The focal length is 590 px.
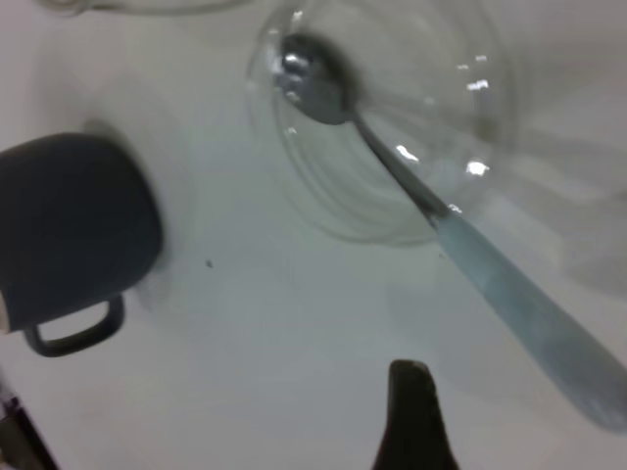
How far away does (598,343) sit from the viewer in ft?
0.55

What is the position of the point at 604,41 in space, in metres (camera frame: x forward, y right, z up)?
(0.138, 0.068, 0.046)

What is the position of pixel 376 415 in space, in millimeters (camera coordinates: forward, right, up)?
(256, 29, -75)

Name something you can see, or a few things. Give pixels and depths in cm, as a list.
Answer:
- lid (383, 117): 19.1 cm
- spoon (431, 206): 19.2 cm
- grey cup (73, 235): 28.4 cm

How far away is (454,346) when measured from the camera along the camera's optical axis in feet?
0.69

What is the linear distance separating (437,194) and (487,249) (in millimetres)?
23

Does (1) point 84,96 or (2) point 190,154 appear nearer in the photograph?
(2) point 190,154

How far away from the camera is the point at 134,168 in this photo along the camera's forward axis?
1.033ft

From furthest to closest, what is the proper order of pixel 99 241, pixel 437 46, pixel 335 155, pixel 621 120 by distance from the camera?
pixel 99 241 > pixel 335 155 > pixel 437 46 > pixel 621 120

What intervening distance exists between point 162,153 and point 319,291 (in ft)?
0.36

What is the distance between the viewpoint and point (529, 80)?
0.15 metres

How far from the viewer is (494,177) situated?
0.17m

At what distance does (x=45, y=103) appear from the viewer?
1.197 ft

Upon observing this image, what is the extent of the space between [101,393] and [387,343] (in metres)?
0.38

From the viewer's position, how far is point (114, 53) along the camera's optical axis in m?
0.29

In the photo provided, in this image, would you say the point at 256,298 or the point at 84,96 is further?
the point at 84,96

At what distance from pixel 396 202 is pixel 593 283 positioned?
0.07 m

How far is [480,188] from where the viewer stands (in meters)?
0.18
